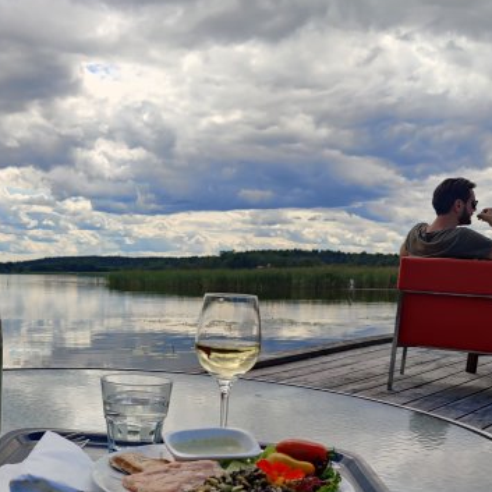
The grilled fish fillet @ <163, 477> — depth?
38.2 inches

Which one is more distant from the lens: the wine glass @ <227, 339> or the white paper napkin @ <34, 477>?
the wine glass

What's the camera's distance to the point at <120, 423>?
48.7 inches

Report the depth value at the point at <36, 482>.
37.7 inches

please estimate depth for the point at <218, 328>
50.1 inches

